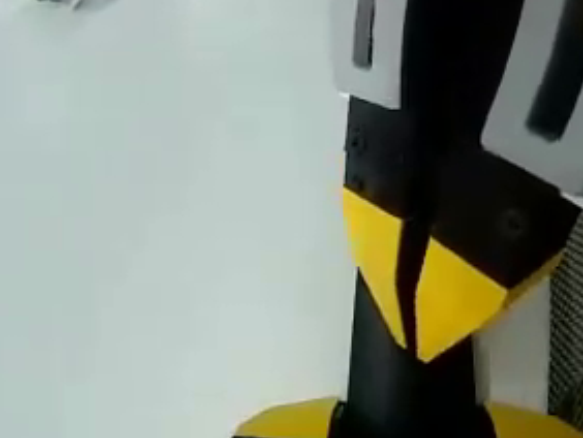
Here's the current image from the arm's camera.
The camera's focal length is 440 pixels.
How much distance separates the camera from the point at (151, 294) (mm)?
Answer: 183 millimeters.
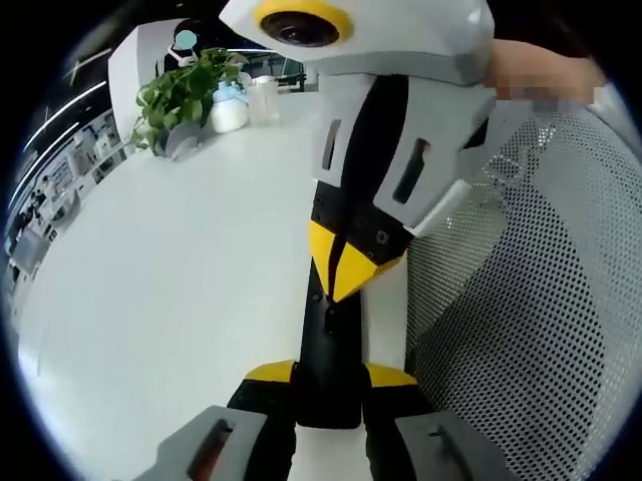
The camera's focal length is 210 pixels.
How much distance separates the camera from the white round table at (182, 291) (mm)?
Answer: 162 millimeters.
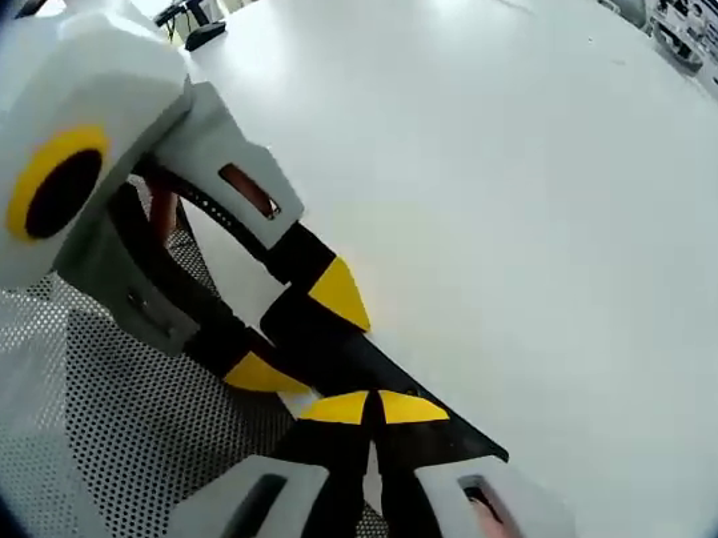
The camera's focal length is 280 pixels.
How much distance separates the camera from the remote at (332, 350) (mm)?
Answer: 117 millimeters.
